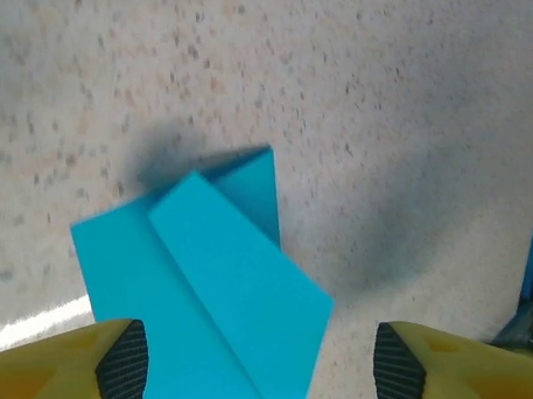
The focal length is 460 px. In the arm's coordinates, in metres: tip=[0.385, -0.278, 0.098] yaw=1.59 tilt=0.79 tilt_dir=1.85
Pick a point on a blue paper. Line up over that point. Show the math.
Blue paper: pixel (271, 314)
Going straight down, the gripper lands at: (82, 223)
Error right in the picture ≈ 0.067 m
Error up in the picture ≈ -0.054 m
Picture right, in the arm's axes = (cos(yaw), sin(yaw)) = (cos(1.59), sin(1.59)) = (-0.019, 1.000)
Picture up, in the arm's axes = (-sin(yaw), cos(yaw)) = (-1.000, -0.019)
Move = error right × picture right + error up × picture up = 0.067 × (-0.019, 1.000) + (-0.054) × (-1.000, -0.019) = (0.053, 0.068) m
New position = tip + move = (0.385, -0.278) + (0.053, 0.068) = (0.438, -0.210) m
Length of the move = √(0.053² + 0.068²) = 0.086 m
Lined up already (within 0.02 m)? 0.086 ≥ 0.02, so no
